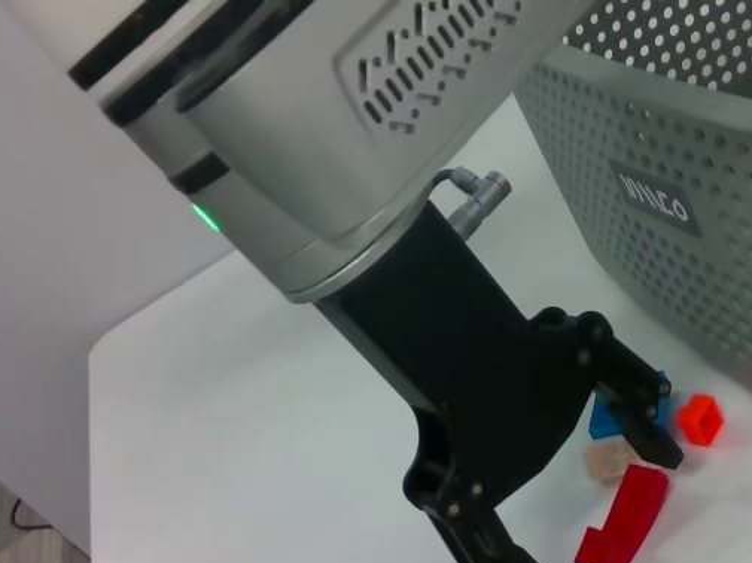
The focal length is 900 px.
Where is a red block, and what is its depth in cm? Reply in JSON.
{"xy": [700, 420], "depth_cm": 36.7}
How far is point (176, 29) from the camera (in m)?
0.18
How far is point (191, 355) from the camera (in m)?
0.64
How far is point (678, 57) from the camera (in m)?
0.49
